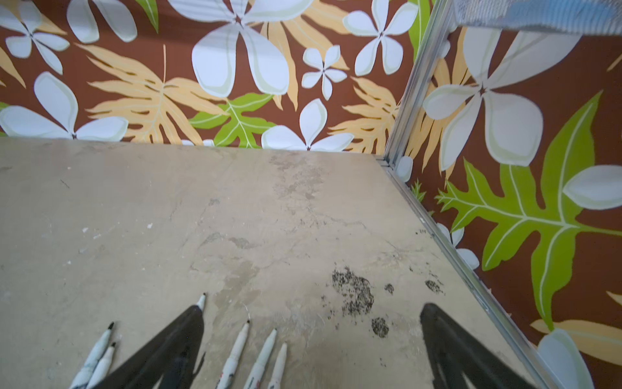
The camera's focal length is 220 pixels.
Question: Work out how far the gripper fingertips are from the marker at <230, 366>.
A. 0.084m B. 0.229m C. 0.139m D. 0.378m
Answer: C

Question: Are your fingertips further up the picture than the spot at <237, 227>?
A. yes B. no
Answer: B

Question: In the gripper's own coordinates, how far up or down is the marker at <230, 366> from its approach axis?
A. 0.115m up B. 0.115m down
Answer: B

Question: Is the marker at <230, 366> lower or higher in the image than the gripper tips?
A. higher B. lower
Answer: B

